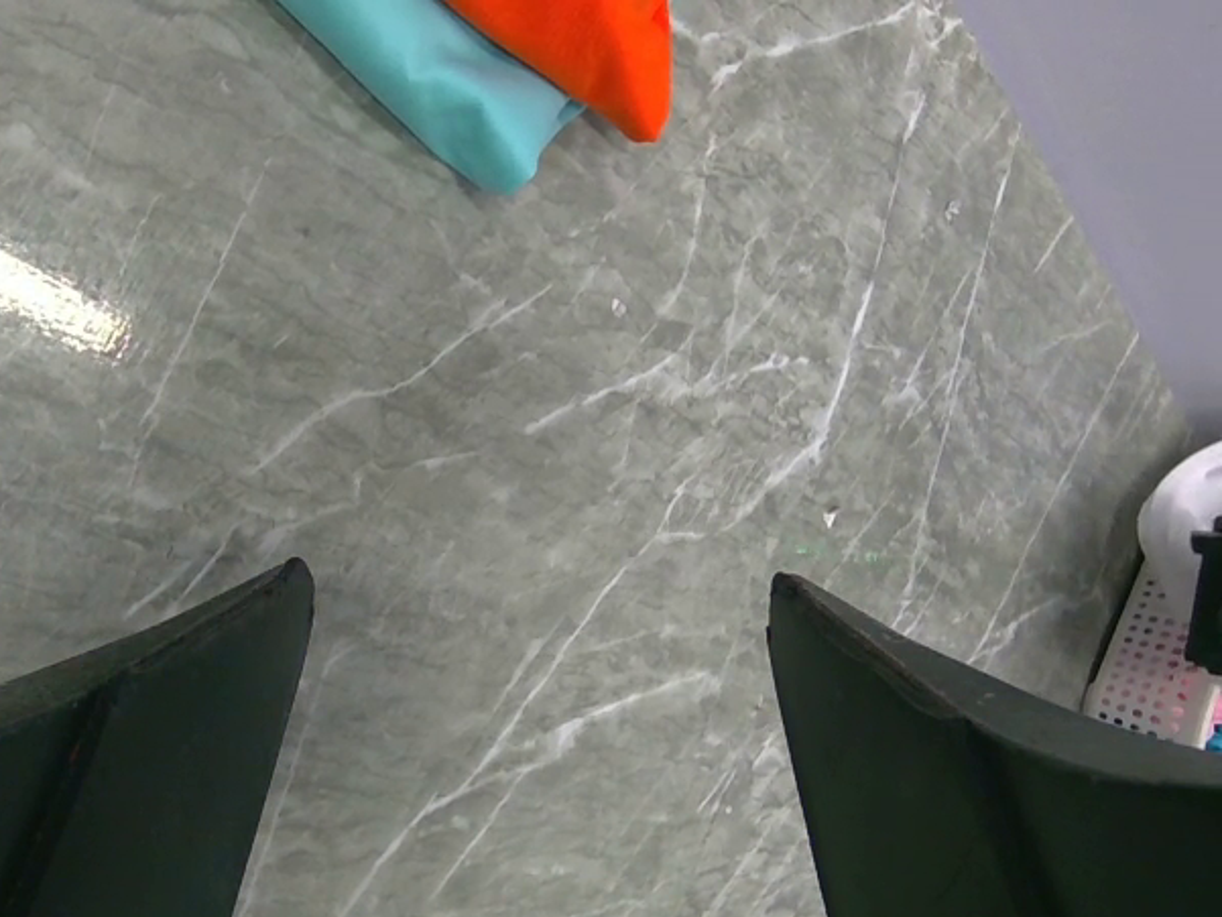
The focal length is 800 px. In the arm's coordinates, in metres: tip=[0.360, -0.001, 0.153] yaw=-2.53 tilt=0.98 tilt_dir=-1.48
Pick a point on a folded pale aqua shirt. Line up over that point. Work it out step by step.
Folded pale aqua shirt: at (430, 82)
Where the gripper would land: (300, 517)
Gap right in the image ≈ 0.031 m
Gap up in the image ≈ 0.135 m
Image right, in the arm's axes = (cos(yaw), sin(yaw)) = (cos(-2.53), sin(-2.53)) = (-0.819, -0.574)
Image up, in the arm's axes = (-sin(yaw), cos(yaw)) = (0.574, -0.819)
Move = gap right × image right + gap up × image up = 0.031 × (-0.819, -0.574) + 0.135 × (0.574, -0.819) = (0.052, -0.128) m
New position = tip + move = (0.360, -0.001) + (0.052, -0.128) = (0.412, -0.129) m
Length of the move = √(0.052² + (-0.128)²) = 0.138 m
Lined up to begin with (within 0.02 m)? 0.138 ≥ 0.02, so no
